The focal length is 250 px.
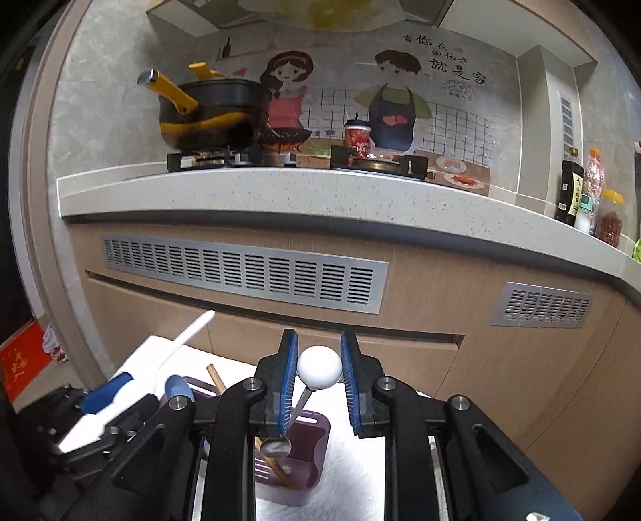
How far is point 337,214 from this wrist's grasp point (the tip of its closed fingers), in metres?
0.182

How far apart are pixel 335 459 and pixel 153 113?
1111 mm

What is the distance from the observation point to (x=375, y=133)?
2.402 feet

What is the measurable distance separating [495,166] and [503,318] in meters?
0.695

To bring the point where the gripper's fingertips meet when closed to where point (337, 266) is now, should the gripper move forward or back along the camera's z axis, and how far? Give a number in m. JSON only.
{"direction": "forward", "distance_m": 0.199}

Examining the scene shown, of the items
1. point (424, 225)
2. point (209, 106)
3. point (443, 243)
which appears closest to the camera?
point (424, 225)

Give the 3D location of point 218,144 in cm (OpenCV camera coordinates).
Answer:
(-23.9, -30.4, 49.8)

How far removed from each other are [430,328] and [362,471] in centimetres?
23.2

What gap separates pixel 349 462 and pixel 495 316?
310 millimetres

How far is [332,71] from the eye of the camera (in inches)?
25.91

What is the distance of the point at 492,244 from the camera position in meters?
0.278

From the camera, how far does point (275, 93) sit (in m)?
0.718

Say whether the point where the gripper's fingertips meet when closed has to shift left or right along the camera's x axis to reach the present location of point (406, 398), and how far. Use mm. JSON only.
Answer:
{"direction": "right", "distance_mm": 27}

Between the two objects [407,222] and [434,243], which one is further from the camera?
[434,243]

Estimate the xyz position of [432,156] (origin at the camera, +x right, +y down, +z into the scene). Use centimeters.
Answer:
(39.7, -40.0, 72.5)

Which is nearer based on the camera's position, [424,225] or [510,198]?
[424,225]

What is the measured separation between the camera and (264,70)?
0.682 meters

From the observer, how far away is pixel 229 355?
0.433 metres

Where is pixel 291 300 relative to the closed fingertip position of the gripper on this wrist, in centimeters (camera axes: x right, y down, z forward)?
(-4.0, 0.5, 22.9)

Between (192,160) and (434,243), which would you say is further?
(192,160)

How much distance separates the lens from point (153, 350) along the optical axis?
40.4 centimetres

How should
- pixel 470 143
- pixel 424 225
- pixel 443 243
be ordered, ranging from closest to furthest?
pixel 424 225 < pixel 443 243 < pixel 470 143

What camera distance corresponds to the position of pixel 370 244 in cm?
31.0

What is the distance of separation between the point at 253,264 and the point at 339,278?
124 millimetres

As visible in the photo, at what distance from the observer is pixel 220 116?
1.435 ft

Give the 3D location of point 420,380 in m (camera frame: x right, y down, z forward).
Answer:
(0.181, 0.192, 0.382)

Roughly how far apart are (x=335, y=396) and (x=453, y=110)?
0.937 metres
